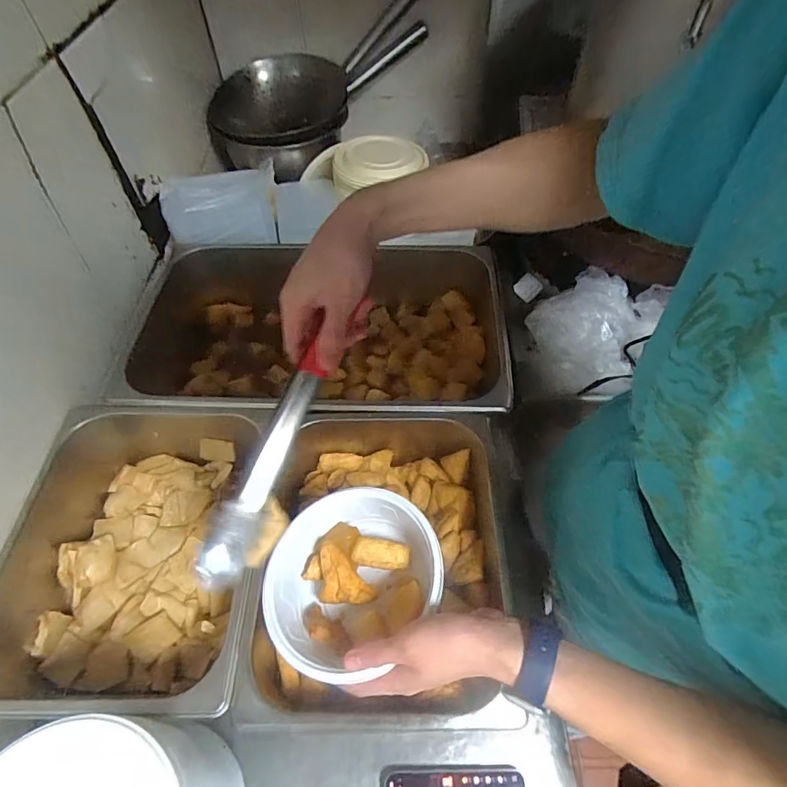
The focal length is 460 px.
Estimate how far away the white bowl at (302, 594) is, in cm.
45.1
